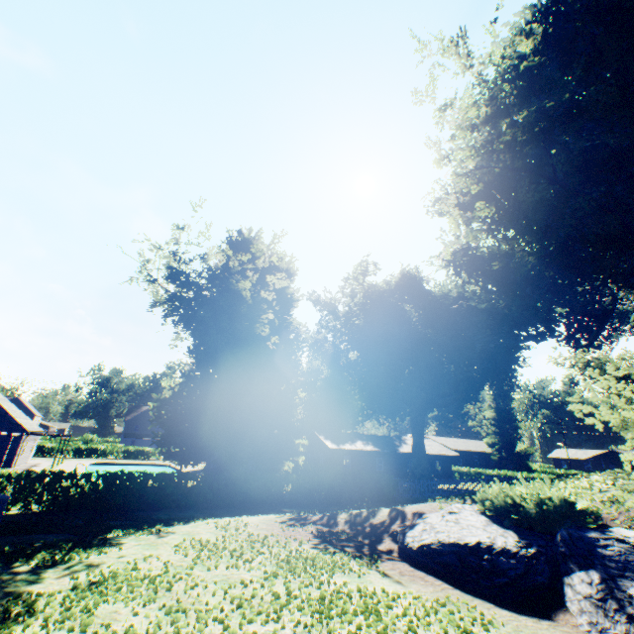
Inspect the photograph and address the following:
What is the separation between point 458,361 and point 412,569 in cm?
3373

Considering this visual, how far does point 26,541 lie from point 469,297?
1390 inches

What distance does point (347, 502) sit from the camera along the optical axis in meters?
22.9

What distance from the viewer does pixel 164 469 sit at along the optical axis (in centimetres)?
4566

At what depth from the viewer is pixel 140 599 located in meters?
5.79

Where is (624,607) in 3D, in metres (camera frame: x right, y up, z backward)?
(5.33, -5.04, -5.49)

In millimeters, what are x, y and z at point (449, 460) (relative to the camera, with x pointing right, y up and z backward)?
(19934, -21576, -47781)

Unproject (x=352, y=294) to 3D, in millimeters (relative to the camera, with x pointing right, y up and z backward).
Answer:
(4833, 3063, -43562)

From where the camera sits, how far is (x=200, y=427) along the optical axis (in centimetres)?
2419

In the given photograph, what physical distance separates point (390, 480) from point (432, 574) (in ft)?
60.3

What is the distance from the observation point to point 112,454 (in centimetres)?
4969

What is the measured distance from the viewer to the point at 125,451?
50719 millimetres

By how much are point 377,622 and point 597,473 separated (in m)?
10.6

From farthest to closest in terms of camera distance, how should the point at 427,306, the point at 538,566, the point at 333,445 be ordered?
1. the point at 333,445
2. the point at 427,306
3. the point at 538,566

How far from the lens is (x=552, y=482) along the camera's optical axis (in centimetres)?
1073

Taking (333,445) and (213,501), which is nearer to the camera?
(213,501)

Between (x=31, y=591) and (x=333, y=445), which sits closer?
(x=31, y=591)

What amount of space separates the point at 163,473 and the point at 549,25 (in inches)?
1236

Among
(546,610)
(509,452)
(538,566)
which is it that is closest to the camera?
(546,610)

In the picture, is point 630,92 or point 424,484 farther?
point 424,484

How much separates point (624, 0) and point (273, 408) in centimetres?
3018

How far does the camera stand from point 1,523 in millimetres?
12891

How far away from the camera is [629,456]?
2719 mm
